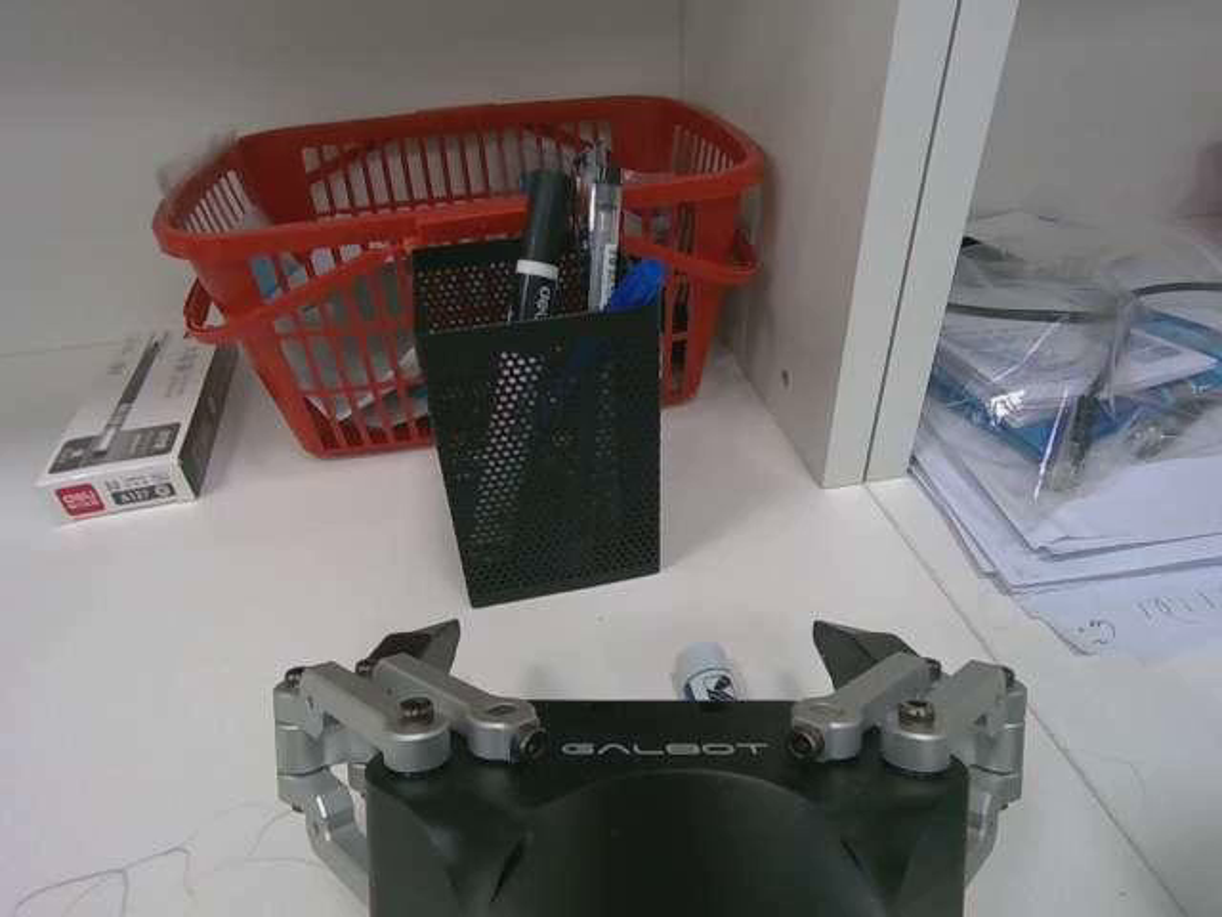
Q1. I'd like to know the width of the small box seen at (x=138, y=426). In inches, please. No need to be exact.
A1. 3 in.

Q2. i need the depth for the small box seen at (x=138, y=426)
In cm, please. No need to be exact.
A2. 34 cm.

